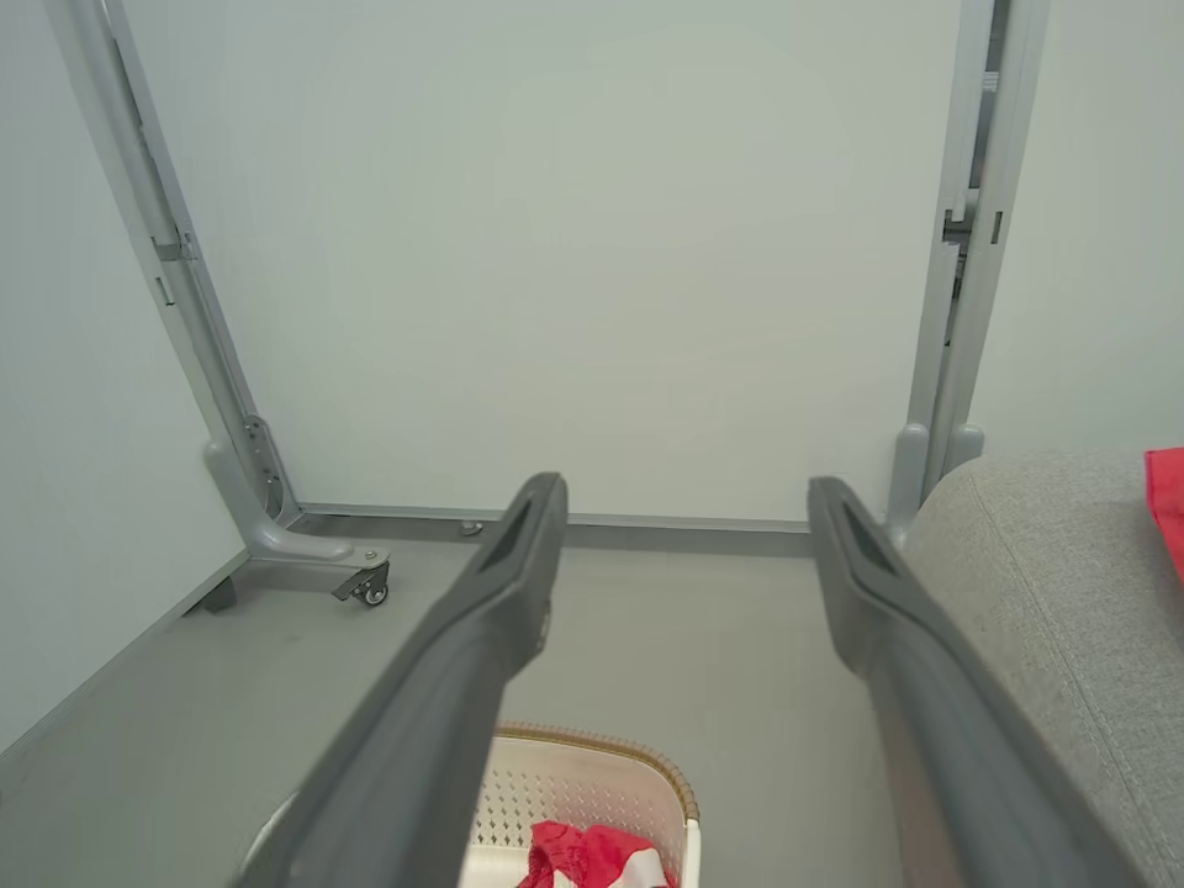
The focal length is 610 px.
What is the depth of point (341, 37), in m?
0.637
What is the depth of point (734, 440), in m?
0.798
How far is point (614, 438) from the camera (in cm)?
81.9
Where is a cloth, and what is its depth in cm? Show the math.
Location: (581, 859)
Edge pixels: (530, 854), (657, 854)
Size in pixels = 657 - 530 = 127 px
Actual size ≈ 10.0 cm
Distance = focal length · actual size / size in pixels = 610 · 10.0 / 127 = 48.0 cm
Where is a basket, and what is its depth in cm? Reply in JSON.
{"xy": [575, 778], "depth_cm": 48.1}
